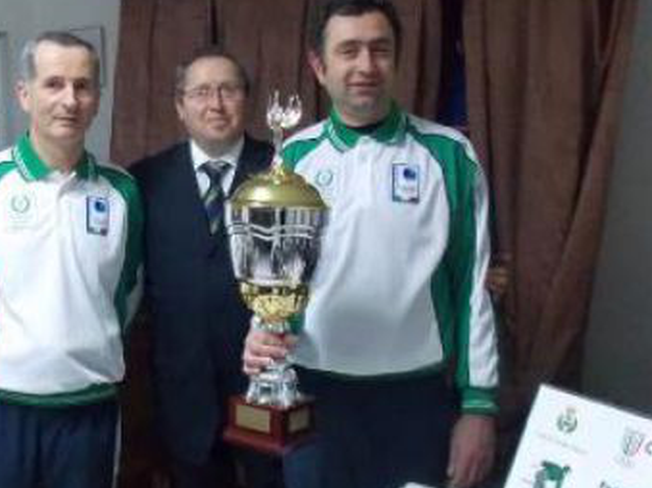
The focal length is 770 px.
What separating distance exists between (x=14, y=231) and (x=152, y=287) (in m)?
0.36

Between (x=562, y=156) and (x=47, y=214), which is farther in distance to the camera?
(x=562, y=156)

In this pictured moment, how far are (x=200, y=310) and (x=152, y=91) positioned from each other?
1.77m

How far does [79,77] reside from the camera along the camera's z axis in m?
1.46

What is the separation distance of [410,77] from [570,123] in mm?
531

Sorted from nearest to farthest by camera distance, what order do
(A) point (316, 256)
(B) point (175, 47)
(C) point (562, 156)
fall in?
(A) point (316, 256)
(C) point (562, 156)
(B) point (175, 47)

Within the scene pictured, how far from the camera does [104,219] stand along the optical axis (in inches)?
61.0

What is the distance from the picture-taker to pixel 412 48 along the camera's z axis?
268 cm

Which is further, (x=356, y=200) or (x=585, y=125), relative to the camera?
(x=585, y=125)

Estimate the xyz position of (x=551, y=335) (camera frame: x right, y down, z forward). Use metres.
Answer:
(0.69, 0.28, 2.55)

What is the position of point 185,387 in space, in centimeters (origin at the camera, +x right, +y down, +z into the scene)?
(-31, 32, 171)

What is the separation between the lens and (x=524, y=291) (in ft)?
8.57

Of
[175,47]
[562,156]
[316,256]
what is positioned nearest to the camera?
[316,256]

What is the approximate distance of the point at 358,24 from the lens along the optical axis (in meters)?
1.42

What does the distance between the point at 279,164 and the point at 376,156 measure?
0.87 feet

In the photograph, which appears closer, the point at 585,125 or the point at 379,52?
the point at 379,52

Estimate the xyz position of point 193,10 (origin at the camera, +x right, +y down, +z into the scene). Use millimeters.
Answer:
(-536, -949, 3052)

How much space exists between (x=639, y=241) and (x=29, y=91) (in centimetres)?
223

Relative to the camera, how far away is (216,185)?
1698mm

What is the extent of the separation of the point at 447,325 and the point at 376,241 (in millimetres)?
227

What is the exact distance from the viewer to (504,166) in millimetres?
2595

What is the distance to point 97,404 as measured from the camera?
5.12ft

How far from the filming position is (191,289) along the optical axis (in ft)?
5.47
